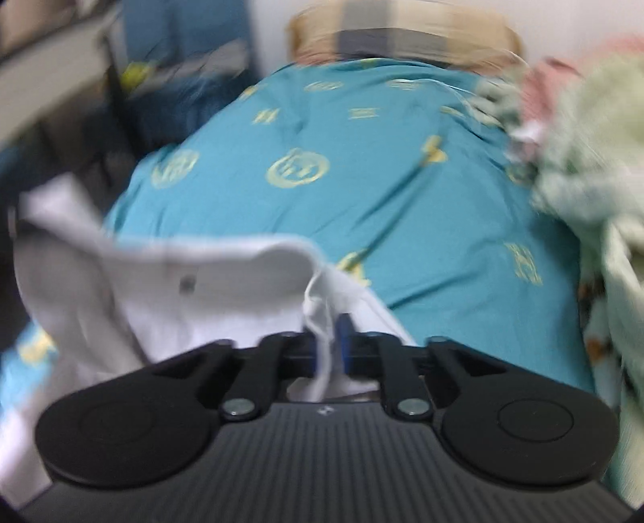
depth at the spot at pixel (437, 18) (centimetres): 65
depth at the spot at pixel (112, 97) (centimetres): 58
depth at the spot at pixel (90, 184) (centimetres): 121
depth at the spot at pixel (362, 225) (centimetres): 28
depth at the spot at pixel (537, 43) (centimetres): 71
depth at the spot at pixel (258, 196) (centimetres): 33
